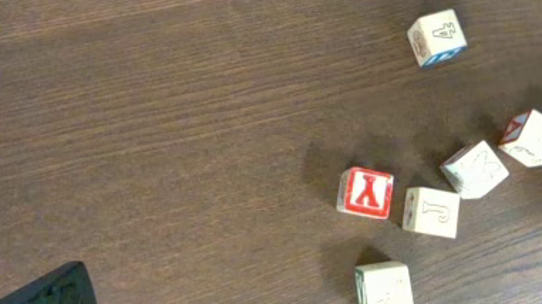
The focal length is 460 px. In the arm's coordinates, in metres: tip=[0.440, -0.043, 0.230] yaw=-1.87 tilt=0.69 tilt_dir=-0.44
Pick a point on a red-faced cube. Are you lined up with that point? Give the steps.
Red-faced cube: at (367, 185)
Going straight down, the gripper lands at: (281, 245)
Error right in the picture ≈ 0.055 m
Error up in the picture ≈ 0.041 m
Picture right, in the arm's axes = (cos(yaw), sin(yaw)) = (cos(-1.87), sin(-1.87)) = (-0.295, -0.956)
Picture up, in the arm's axes = (-sin(yaw), cos(yaw)) = (0.956, -0.295)
Move = error right × picture right + error up × picture up = 0.055 × (-0.295, -0.956) + 0.041 × (0.956, -0.295) = (0.023, -0.065) m
Goal = tip + move = (0.440, -0.043) + (0.023, -0.065) = (0.463, -0.108) m
Length of the move = √(0.023² + (-0.065)²) = 0.069 m
Lined up (within 0.02 m)? 0.069 ≥ 0.02, so no
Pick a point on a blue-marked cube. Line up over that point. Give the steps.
Blue-marked cube: at (433, 34)
Going straight down, the gripper lands at: (281, 245)
Error right in the picture ≈ 0.106 m
Error up in the picture ≈ 0.154 m
Picture right, in the arm's axes = (cos(yaw), sin(yaw)) = (cos(-1.87), sin(-1.87)) = (-0.295, -0.956)
Picture up, in the arm's axes = (-sin(yaw), cos(yaw)) = (0.956, -0.295)
Move = error right × picture right + error up × picture up = 0.106 × (-0.295, -0.956) + 0.154 × (0.956, -0.295) = (0.116, -0.147) m
Goal = tip + move = (0.440, -0.043) + (0.116, -0.147) = (0.556, -0.190) m
Length of the move = √(0.116² + (-0.147)²) = 0.187 m
Lined up already (within 0.02 m)? 0.187 ≥ 0.02, so no
